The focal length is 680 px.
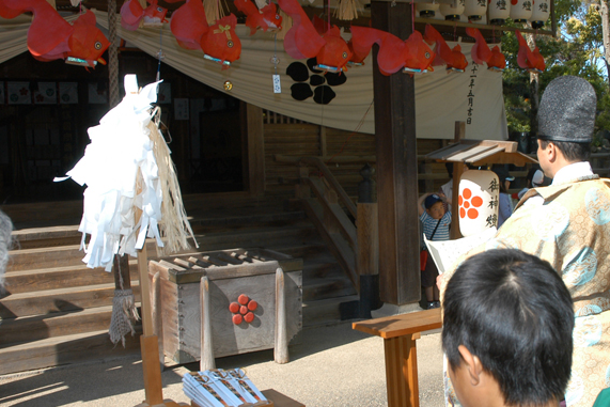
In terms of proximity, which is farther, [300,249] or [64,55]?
[300,249]

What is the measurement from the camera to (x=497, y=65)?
8.85 metres

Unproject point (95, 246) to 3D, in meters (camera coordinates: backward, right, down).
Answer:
(-2.85, -0.83, 0.17)

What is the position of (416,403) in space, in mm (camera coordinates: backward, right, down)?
(-3291, 545, 980)

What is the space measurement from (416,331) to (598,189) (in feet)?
3.65

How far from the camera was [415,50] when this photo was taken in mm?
6695

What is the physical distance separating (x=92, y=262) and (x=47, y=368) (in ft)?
12.2

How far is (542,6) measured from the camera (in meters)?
8.55

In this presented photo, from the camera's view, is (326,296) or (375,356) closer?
(375,356)

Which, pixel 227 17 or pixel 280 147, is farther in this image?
pixel 280 147

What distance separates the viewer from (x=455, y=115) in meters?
10.3

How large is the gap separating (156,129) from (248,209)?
6.17 m

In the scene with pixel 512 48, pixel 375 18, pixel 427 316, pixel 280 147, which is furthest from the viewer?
pixel 512 48

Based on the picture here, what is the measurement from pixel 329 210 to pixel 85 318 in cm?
308

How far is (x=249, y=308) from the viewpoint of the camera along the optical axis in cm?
600

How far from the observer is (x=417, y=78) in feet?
32.3

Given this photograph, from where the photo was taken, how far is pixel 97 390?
18.2ft

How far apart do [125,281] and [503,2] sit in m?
5.51

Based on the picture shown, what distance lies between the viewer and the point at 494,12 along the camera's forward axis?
8281 millimetres

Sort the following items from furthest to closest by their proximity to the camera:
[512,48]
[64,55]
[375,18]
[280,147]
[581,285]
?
[512,48] → [280,147] → [375,18] → [64,55] → [581,285]

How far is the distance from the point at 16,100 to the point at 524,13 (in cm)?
765

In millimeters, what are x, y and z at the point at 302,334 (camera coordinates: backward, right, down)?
(-6944, -14, 1333)

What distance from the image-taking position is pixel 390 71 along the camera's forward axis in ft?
21.9
